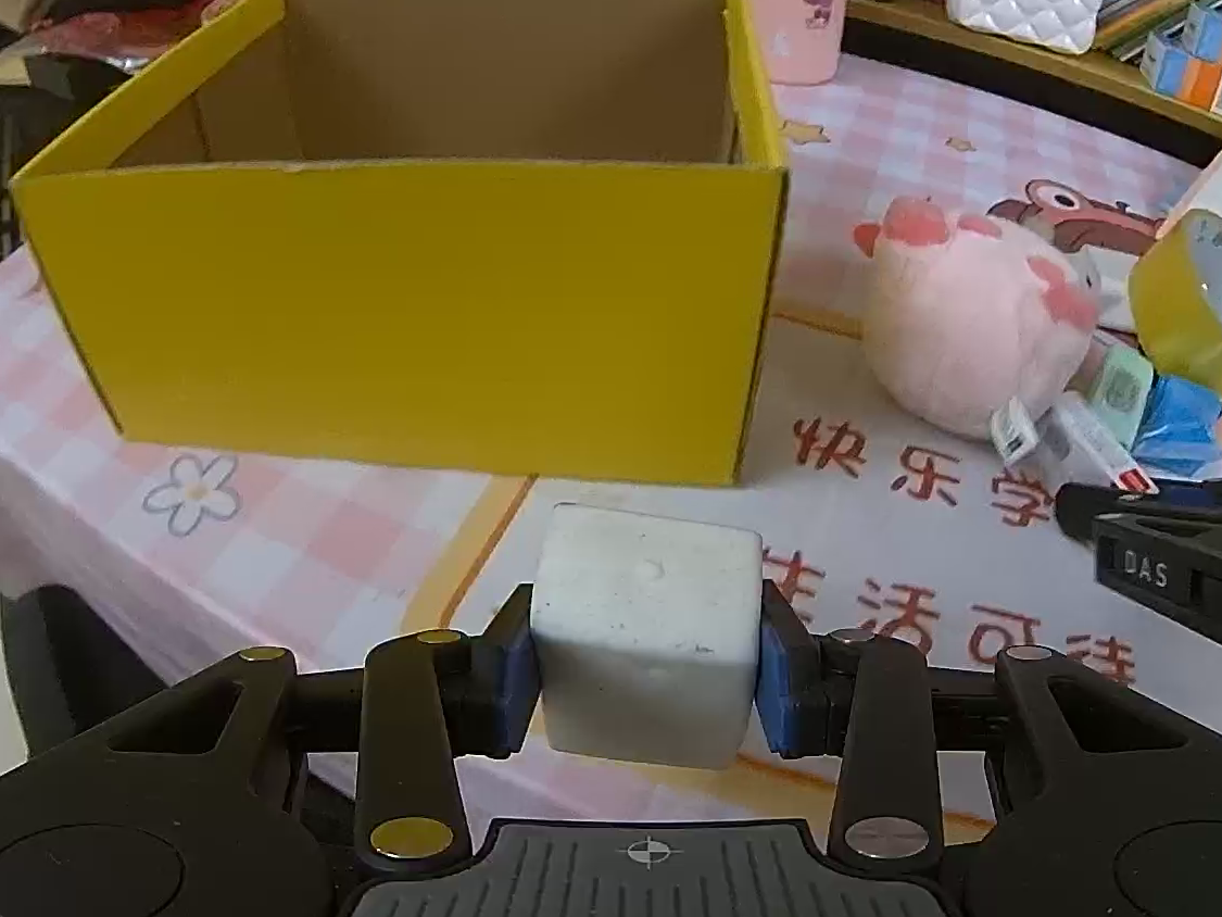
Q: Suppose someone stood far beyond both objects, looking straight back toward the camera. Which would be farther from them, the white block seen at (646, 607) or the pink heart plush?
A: The white block.
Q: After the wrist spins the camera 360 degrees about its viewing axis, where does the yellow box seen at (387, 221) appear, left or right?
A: Left.
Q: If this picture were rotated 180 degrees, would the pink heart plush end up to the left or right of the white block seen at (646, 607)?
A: Left.
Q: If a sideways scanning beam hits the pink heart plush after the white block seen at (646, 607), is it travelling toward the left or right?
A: Right.
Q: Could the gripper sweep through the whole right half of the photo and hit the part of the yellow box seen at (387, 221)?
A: No.
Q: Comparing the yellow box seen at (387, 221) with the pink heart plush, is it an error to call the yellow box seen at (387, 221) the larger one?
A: No.
